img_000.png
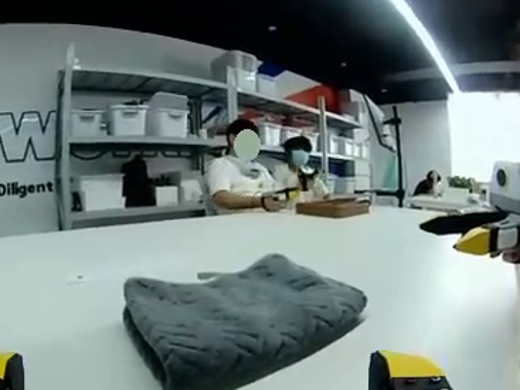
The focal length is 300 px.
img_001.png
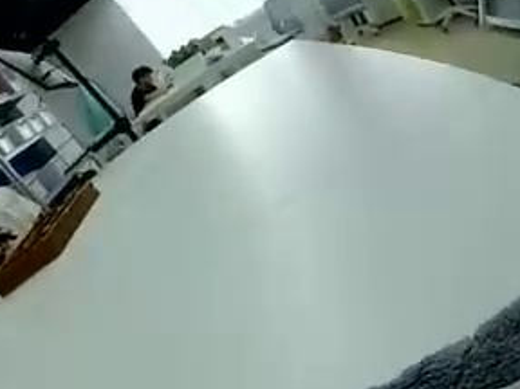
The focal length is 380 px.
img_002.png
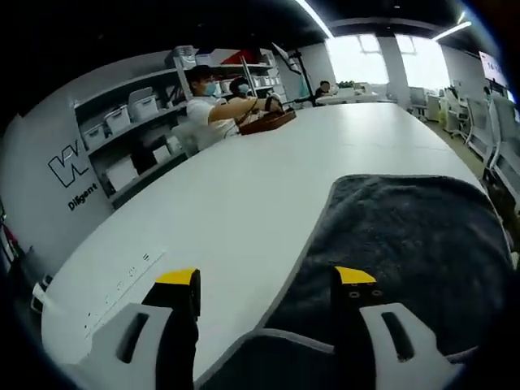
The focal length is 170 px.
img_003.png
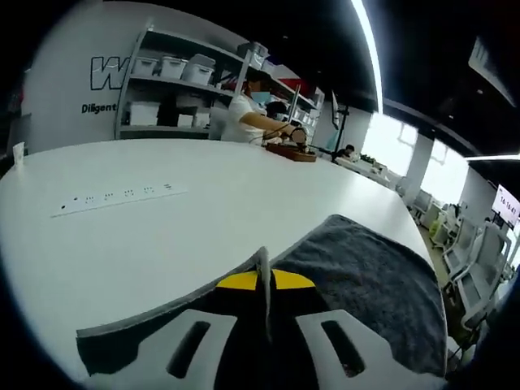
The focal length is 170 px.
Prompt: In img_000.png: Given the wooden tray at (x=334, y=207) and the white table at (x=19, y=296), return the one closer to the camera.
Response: white table

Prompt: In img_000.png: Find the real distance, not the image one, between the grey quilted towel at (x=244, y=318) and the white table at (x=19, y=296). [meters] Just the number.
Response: 0.35

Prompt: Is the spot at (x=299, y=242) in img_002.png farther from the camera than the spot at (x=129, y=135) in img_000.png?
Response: no

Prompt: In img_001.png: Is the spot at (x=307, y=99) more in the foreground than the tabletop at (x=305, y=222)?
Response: no

